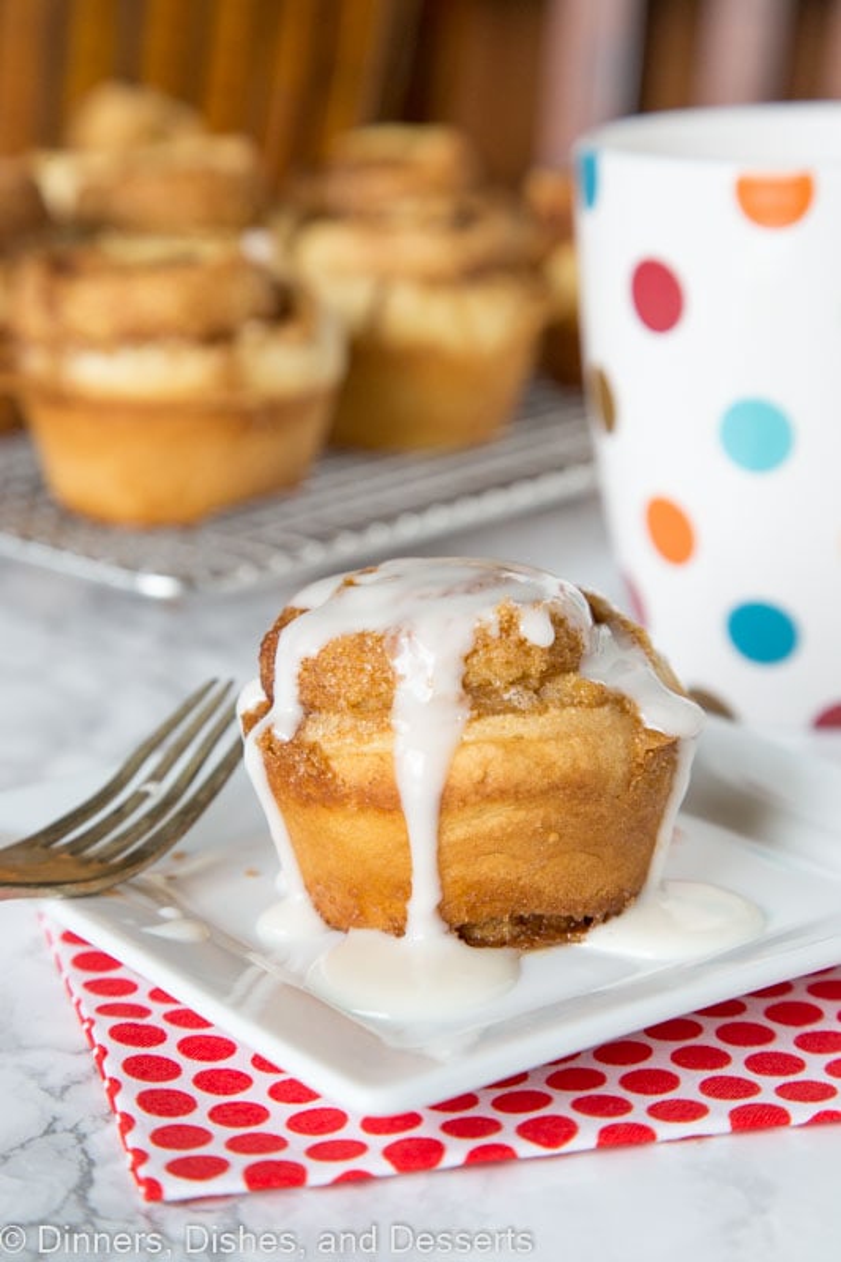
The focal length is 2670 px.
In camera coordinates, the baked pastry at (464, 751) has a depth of 40.5 centimeters.
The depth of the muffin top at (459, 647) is 40.7 centimeters.
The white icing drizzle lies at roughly 40.3 centimeters from the camera.
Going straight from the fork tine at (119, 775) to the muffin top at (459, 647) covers 8.0 centimeters.
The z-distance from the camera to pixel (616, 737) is 41.6 centimeters.
